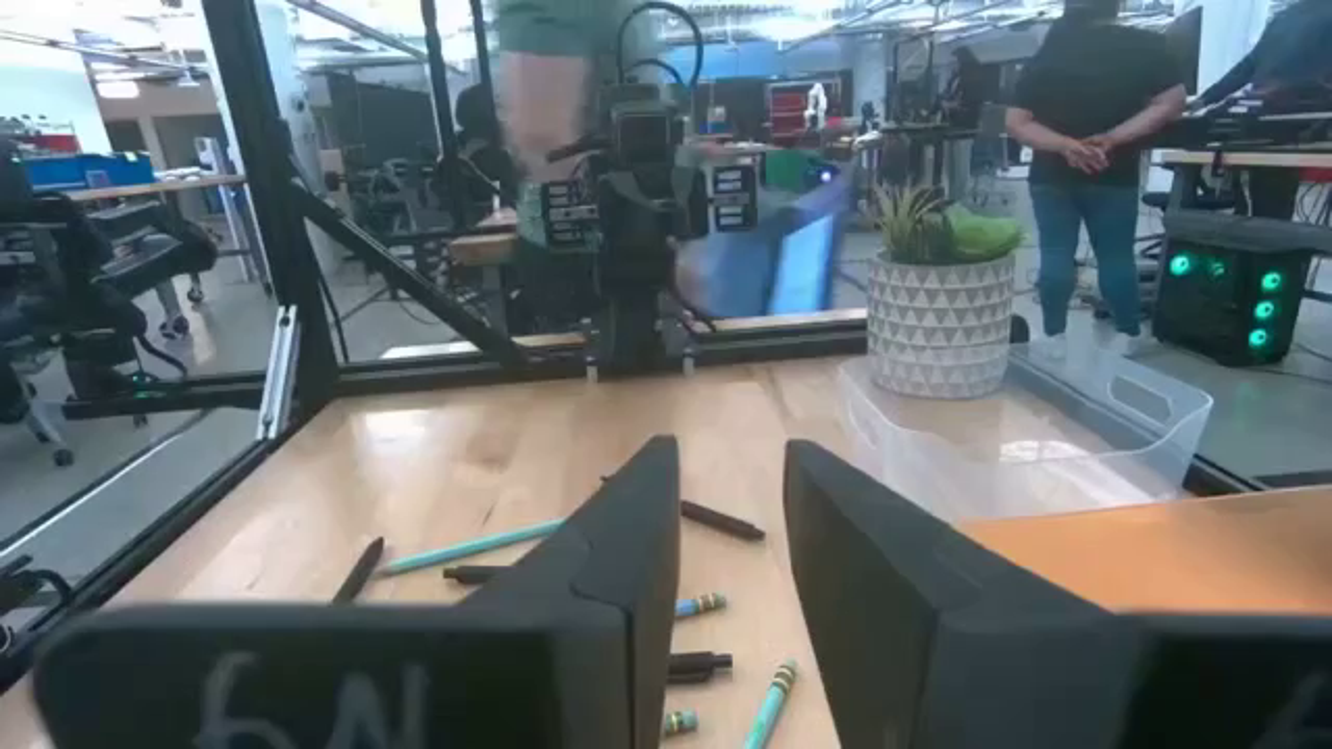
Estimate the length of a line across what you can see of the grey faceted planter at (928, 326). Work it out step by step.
Real size ≈ 12.8 cm
Edge pixels: (868, 326), (1010, 326)
Size in pixels = 1010 - 868 = 142 px
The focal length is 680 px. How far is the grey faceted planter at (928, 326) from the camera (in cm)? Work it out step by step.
Depth = focal length × real size / size in pixels = 680 × 12.8 / 142 = 61.3 cm
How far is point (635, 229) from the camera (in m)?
0.58
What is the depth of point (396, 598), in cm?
40.1
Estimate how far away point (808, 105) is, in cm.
416.7
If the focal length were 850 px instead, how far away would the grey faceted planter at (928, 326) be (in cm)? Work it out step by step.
Depth = focal length × real size / size in pixels = 850 × 12.8 / 142 = 76.6 cm
